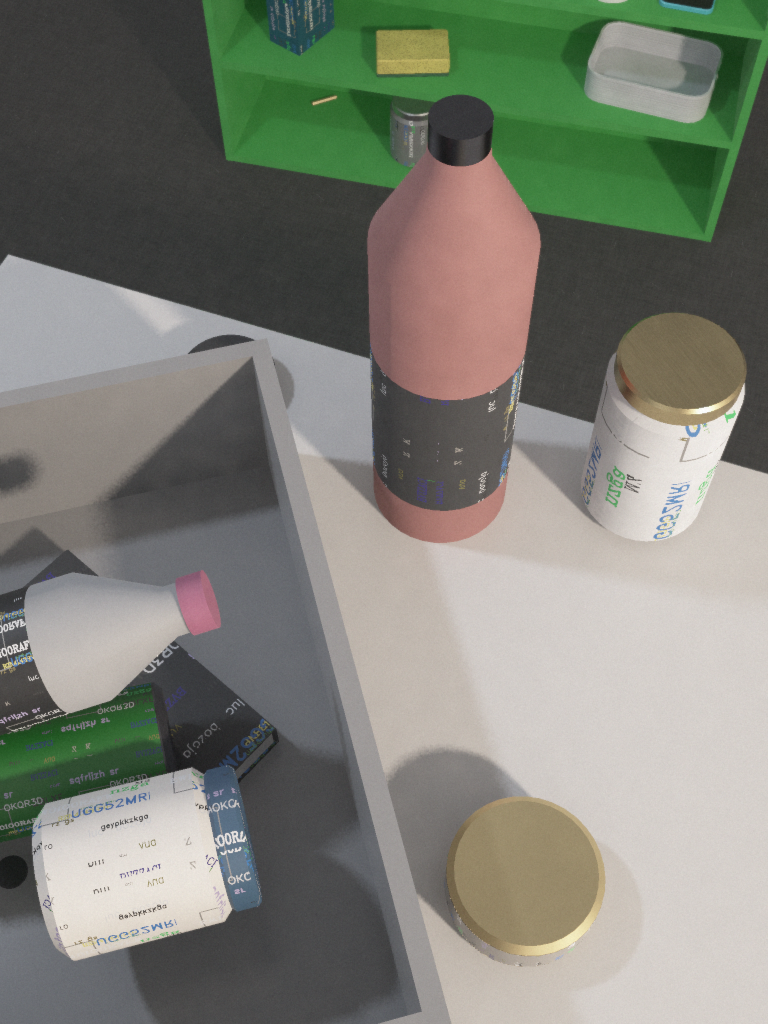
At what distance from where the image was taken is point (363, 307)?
6.538 feet

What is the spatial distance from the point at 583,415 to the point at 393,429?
1198mm

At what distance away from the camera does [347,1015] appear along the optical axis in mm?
656

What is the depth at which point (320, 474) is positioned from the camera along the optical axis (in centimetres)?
83.8

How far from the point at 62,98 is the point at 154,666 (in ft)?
5.869

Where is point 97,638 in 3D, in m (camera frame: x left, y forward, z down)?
(0.136, 0.594, 0.060)

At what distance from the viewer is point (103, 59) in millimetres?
2309

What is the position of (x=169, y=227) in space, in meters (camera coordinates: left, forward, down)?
(0.359, 2.087, -0.476)

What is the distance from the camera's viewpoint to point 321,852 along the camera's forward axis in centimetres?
70.2

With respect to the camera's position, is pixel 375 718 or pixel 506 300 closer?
pixel 506 300

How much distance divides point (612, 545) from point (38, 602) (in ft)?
1.239

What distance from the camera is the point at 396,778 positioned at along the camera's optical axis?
0.727 metres

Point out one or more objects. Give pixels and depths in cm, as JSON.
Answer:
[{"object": "bottle", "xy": [89, 639], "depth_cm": 59.2}, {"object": "coin", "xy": [12, 871], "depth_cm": 69.5}]

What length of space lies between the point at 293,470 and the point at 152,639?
0.452 ft

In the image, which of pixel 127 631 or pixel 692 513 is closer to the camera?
pixel 127 631

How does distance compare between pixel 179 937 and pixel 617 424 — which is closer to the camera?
pixel 179 937

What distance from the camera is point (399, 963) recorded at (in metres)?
0.632

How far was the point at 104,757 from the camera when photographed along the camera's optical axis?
2.105 feet
